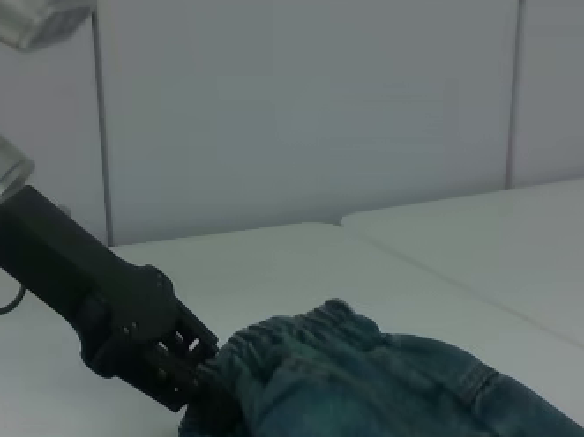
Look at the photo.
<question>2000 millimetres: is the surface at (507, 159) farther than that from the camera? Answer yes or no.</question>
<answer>no</answer>
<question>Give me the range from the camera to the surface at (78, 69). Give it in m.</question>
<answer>0.810 metres</answer>
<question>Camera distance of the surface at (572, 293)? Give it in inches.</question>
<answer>29.7 inches</answer>
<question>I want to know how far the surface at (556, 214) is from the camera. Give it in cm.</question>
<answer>94.3 centimetres</answer>
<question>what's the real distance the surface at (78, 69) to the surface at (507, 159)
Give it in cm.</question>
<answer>40.6 centimetres</answer>
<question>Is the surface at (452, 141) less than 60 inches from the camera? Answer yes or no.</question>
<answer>yes</answer>
